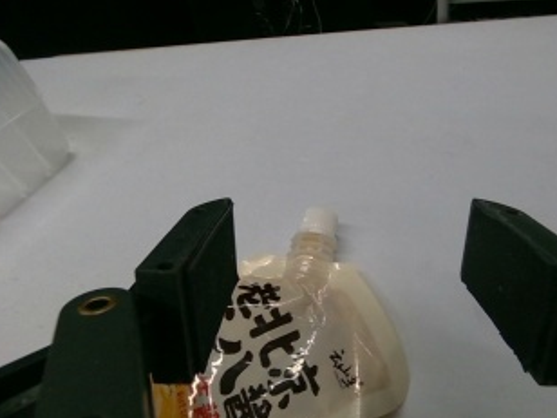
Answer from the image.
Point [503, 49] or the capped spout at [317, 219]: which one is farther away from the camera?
Point [503, 49] is more distant.
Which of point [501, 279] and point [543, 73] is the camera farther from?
That would be point [543, 73].
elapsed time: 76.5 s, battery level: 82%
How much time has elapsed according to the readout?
The elapsed time is 76.5 seconds.
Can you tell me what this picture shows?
A cream-coloured pouch with dark Chinese characters and a white-capped spout lies on a white surface between dark green gripper fingers, with part of a translucent plastic container at the left edge.
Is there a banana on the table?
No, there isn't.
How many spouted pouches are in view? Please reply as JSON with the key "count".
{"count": 1}
